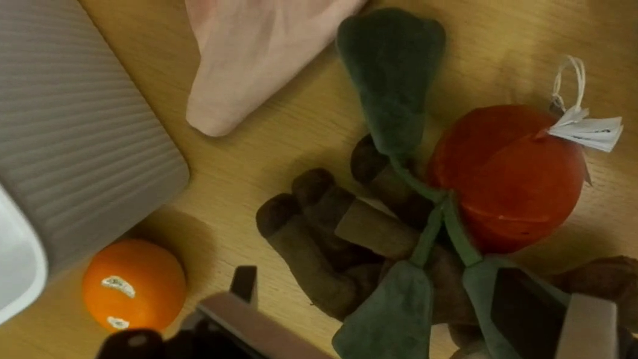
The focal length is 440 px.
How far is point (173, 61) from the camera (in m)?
0.305
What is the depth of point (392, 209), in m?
0.279
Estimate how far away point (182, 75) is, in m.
0.308
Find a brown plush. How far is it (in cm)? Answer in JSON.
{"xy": [322, 253], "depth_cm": 28.7}
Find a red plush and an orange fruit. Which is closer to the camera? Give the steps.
Red plush: at (508, 178), depth: about 21.2 cm
Orange fruit: at (134, 284), depth: about 31.1 cm
Comparison: 21.2 < 31.1
Closer: red plush
